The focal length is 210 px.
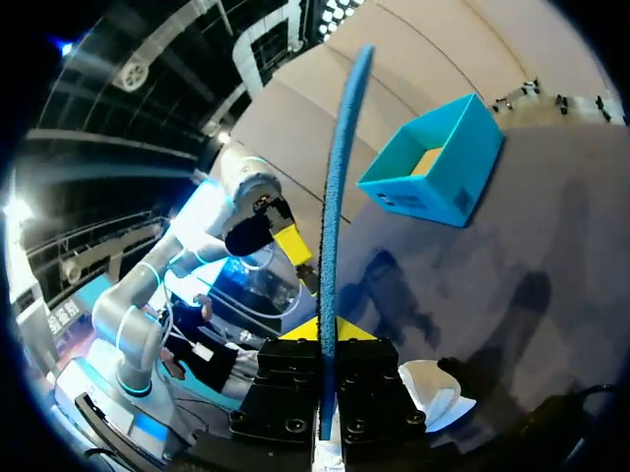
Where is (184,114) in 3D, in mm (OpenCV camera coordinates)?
(-3527, -3121, 3423)

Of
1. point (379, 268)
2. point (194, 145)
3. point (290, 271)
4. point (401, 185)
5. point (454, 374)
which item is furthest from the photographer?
point (194, 145)

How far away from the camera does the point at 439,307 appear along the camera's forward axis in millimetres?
304

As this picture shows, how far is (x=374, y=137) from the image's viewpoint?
5.448ft

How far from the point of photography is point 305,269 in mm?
308

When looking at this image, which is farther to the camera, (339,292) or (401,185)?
(339,292)

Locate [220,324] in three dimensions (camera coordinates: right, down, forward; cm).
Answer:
(-133.4, 101.5, 217.6)

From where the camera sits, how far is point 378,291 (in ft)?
1.567

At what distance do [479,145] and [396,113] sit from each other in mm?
1807

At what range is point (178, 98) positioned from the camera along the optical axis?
284.9 centimetres

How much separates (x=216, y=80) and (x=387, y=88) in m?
4.426

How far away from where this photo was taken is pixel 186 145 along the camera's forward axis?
432.1cm

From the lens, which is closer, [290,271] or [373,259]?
[373,259]

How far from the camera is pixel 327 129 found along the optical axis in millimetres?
1597

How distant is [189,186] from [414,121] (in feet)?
19.983

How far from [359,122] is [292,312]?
161.4 cm

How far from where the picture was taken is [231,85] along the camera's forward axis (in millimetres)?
3911

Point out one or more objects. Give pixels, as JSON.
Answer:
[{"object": "insole", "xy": [335, 217]}]
